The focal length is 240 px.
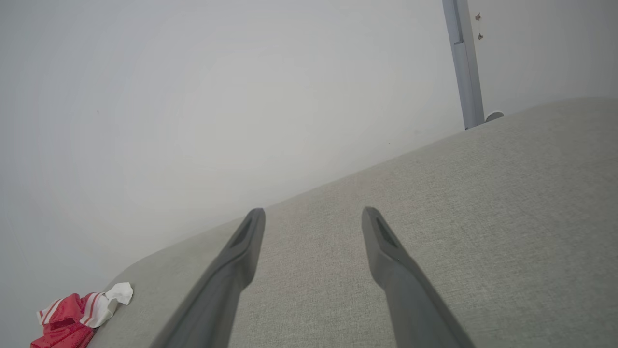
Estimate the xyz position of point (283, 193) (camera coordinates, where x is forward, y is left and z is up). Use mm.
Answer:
(658, 67, -59)

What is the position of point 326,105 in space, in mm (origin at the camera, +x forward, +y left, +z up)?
(546, -44, 152)

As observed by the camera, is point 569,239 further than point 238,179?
No

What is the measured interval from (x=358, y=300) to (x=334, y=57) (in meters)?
0.456

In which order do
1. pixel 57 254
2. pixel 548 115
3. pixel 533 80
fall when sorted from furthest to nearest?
1. pixel 57 254
2. pixel 533 80
3. pixel 548 115

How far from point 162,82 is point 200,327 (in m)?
0.630

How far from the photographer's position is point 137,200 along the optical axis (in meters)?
0.707

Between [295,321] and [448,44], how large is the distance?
557 millimetres

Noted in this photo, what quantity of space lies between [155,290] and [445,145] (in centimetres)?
56.1

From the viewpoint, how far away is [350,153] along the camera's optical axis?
593mm

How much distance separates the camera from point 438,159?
347mm

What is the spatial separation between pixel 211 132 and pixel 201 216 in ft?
0.900

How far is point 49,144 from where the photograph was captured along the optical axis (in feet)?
2.108

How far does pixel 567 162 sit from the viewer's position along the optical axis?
0.242 meters

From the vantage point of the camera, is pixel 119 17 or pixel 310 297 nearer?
pixel 310 297

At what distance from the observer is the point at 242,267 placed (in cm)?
8.6

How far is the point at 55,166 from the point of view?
2.206 feet

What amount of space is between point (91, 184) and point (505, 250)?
95.2cm

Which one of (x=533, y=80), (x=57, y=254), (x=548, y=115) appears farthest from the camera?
(x=57, y=254)

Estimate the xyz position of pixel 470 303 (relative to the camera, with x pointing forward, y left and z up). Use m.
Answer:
(0.183, -0.129, -0.104)

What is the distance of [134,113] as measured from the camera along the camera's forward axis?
23.14 inches

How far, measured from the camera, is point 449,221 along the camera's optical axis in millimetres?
252
